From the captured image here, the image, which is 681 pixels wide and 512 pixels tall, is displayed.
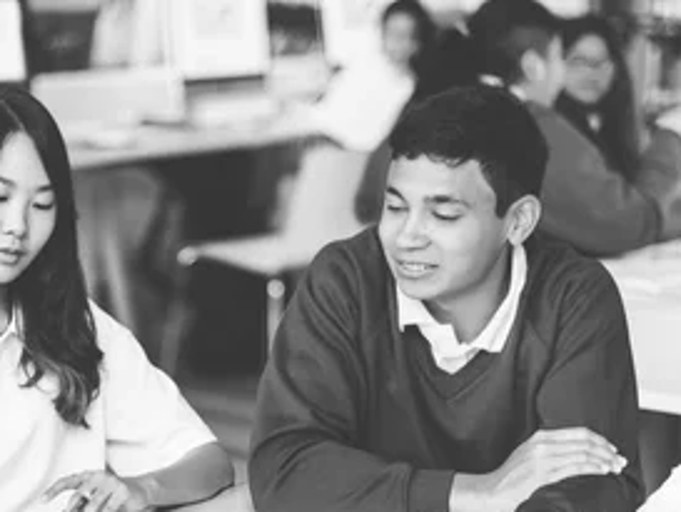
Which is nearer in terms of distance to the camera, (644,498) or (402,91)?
(644,498)

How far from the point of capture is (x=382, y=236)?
2104mm

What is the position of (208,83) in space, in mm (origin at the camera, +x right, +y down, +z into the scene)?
(-469, -610, 6392)

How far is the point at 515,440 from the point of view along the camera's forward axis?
2113 mm

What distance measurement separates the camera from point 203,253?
4.55m

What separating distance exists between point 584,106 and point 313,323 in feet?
7.56

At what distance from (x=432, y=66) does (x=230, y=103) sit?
2459mm

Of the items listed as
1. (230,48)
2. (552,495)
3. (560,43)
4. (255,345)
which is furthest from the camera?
(230,48)

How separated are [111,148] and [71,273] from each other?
343 cm

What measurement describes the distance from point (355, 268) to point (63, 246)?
35 cm

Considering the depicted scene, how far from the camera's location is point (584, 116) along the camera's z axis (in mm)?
4225

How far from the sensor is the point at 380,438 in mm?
2130

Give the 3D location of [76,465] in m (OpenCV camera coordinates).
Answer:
(-0.30, 0.24, 2.05)

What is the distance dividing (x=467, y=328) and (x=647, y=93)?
17.4ft

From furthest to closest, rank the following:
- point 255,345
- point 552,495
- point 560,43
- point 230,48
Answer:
point 230,48 > point 255,345 > point 560,43 > point 552,495

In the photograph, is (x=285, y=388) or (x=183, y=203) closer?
(x=285, y=388)

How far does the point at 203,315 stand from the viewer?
558 centimetres

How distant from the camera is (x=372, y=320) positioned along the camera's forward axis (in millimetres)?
2113

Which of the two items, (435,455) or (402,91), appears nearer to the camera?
(435,455)

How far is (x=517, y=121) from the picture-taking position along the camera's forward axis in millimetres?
2170

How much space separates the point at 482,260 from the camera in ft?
6.88

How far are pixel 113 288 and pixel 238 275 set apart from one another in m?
0.61

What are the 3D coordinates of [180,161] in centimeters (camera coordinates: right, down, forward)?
(-54, -32, 613)
